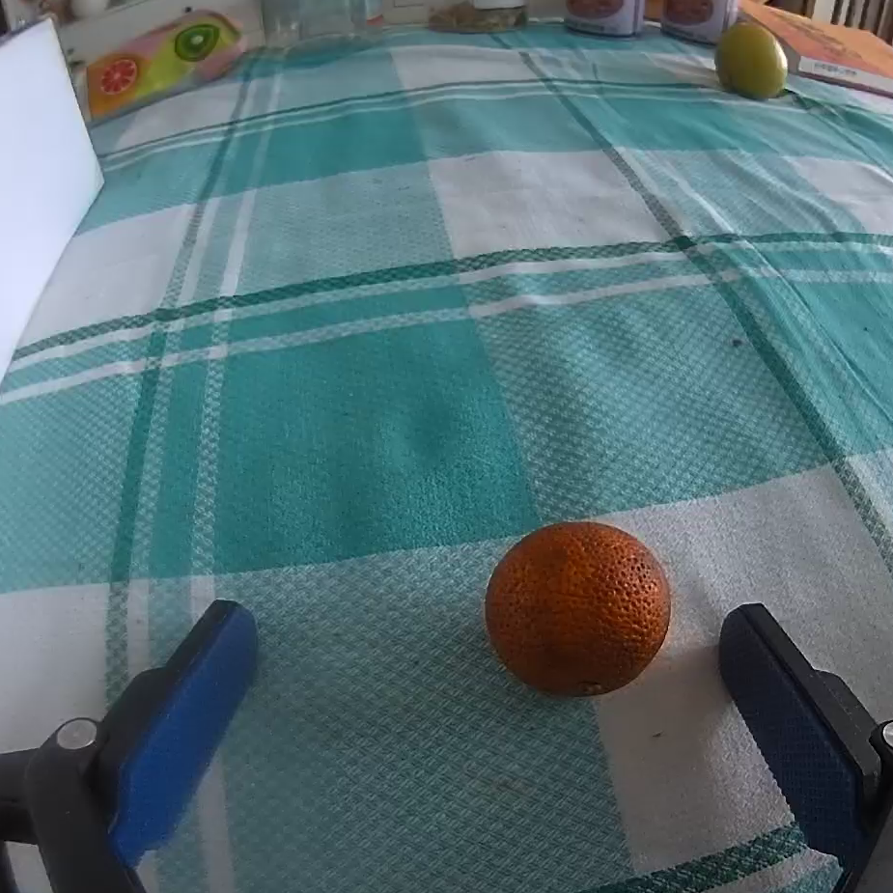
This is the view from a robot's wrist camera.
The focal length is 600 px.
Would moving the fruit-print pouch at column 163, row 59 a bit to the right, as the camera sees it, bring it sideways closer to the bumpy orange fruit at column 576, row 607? yes
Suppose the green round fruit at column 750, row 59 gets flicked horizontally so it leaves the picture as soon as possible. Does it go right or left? right
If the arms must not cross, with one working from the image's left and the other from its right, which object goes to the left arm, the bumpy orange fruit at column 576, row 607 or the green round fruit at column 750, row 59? the bumpy orange fruit
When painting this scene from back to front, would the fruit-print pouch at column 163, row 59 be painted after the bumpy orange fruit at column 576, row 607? no
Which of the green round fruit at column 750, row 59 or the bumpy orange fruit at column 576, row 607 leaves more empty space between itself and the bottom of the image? the green round fruit
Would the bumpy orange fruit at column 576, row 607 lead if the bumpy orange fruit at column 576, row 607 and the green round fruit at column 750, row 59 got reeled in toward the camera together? yes
